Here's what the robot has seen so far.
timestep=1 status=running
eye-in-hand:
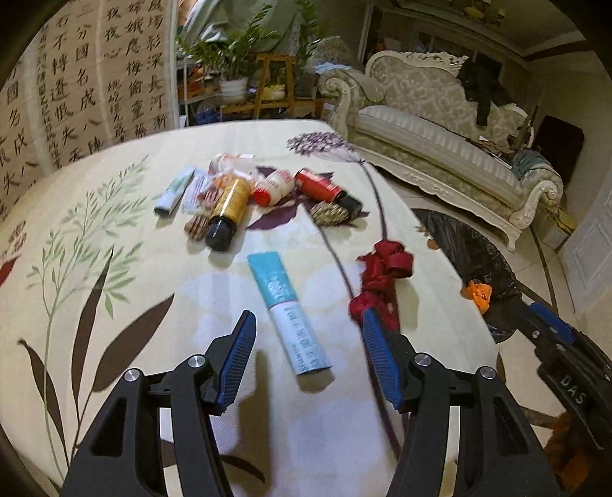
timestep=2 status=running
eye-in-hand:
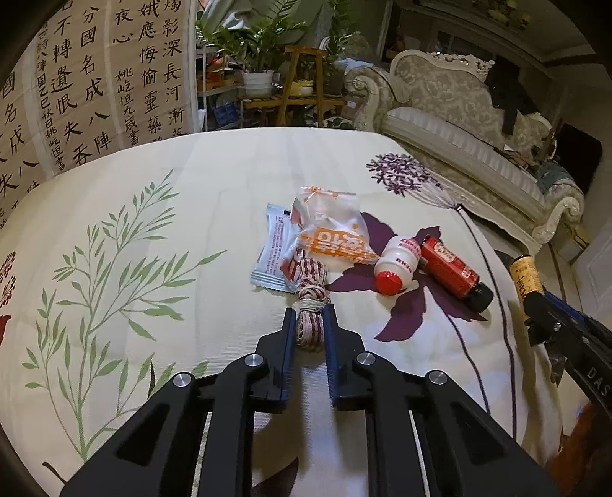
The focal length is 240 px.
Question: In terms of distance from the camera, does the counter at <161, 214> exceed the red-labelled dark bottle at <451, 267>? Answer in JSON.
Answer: {"value": true}

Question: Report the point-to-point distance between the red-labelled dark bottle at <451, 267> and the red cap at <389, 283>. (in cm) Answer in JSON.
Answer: {"value_cm": 5.4}

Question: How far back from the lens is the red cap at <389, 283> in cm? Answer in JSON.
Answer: {"value_cm": 13.7}

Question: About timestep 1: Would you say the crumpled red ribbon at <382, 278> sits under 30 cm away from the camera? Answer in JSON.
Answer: {"value": true}

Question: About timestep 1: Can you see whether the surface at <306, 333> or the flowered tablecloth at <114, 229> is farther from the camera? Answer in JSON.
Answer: {"value": "flowered tablecloth at <114, 229>"}

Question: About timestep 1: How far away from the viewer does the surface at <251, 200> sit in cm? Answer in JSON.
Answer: {"value_cm": 21.4}

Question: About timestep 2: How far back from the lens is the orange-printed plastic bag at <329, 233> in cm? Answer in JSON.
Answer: {"value_cm": 15.4}

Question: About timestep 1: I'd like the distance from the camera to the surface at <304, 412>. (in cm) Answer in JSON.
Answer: {"value_cm": 10.5}

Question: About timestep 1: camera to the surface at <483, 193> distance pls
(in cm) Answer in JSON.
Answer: {"value_cm": 119.5}

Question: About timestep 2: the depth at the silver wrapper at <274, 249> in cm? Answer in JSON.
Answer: {"value_cm": 15.2}

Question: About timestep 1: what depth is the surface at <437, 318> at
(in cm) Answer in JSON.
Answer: {"value_cm": 15.0}

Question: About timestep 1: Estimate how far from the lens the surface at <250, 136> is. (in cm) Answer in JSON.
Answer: {"value_cm": 33.4}

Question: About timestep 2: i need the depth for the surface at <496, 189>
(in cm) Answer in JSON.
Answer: {"value_cm": 106.3}

